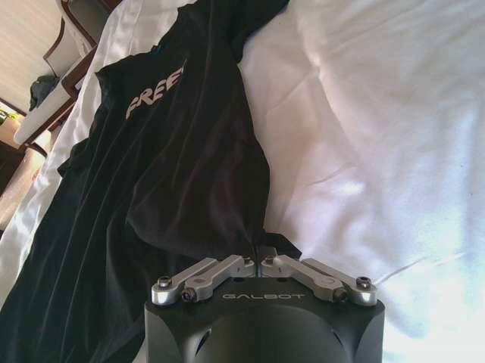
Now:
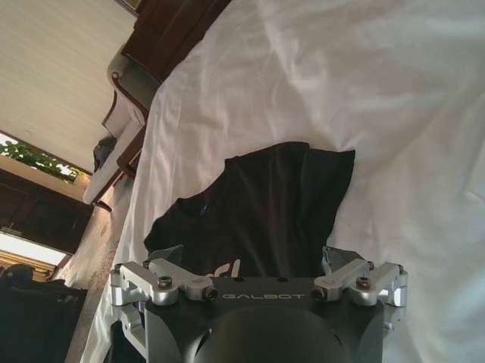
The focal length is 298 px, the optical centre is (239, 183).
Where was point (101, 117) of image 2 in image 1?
[43, 50]
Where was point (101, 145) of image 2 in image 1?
[41, 81]
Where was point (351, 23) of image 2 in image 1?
out of view
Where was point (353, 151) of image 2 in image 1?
out of view
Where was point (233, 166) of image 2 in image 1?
[189, 21]
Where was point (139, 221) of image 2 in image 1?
[88, 99]
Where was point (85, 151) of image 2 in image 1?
[20, 87]
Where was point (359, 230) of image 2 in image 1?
[286, 22]
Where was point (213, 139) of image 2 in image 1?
[172, 17]
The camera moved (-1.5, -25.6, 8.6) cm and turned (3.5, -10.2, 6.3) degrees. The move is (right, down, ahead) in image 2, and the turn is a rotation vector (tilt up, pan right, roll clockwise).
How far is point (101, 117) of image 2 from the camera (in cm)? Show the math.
Same point in image 1: (43, 50)
Lens distortion: small
Corrected for the turn = (43, 50) rotated by (-3.5, 10.2, -6.3) degrees = (104, 99)
Disparity in y = 99 - 117 = -18 px
Pixels from centre = 99 - 183 = -84 px
Depth = (focal length * move down - pixels from centre * move ahead) / disparity = (298 * (-25.6) - (-84) * 8.6) / (-18) = (-7628.8 - (-722.4)) / (-18) = -6906.4 / (-18) = 383.7 cm
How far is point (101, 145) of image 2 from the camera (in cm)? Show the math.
Same point in image 1: (41, 81)
Lens distortion: small
Corrected for the turn = (41, 81) rotated by (-3.5, 10.2, -6.3) degrees = (105, 126)
Disparity in y = 126 - 145 = -19 px
Pixels from centre = 126 - 183 = -57 px
Depth = (focal length * move down - pixels from centre * move ahead) / disparity = (298 * (-25.6) - (-57) * 8.6) / (-19) = (-7628.8 - (-490.2)) / (-19) = -7138.6 / (-19) = 375.7 cm
